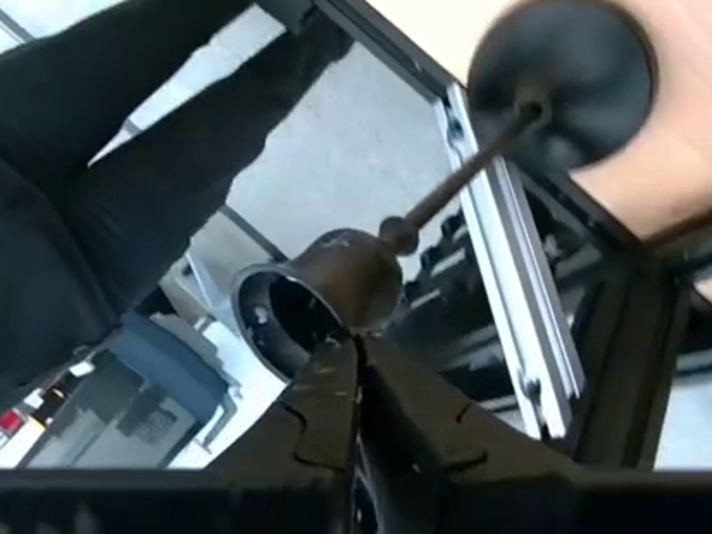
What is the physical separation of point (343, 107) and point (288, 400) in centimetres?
108.2

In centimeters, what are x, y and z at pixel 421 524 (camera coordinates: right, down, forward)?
(0.7, 3.0, 6.7)

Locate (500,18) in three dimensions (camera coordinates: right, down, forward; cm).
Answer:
(5.6, -9.8, 22.5)

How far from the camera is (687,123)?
0.221 meters

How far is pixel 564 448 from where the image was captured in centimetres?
23.6

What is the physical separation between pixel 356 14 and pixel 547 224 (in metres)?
0.135

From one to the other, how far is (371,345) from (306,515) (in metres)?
0.064

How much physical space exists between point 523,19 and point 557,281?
0.453 ft

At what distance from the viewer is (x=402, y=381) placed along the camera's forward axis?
0.269ft

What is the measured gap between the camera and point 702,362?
285 millimetres

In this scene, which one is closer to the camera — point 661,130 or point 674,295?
point 661,130

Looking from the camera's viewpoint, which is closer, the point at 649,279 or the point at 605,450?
the point at 605,450

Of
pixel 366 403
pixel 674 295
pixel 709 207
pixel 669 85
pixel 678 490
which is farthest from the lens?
pixel 674 295

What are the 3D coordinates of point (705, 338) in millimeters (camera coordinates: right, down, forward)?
(167, 34, 286)

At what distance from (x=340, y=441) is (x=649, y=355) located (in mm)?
230

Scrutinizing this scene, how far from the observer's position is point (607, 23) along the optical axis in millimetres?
206

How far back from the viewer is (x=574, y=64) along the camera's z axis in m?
0.220

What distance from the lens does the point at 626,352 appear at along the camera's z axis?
10.16 inches

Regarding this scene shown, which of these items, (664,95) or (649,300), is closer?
(664,95)

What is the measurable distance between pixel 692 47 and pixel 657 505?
213 millimetres

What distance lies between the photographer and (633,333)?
0.262m

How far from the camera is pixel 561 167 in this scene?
25.2 centimetres

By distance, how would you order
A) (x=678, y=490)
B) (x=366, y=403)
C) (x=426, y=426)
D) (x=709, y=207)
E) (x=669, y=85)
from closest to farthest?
(x=678, y=490)
(x=426, y=426)
(x=366, y=403)
(x=669, y=85)
(x=709, y=207)
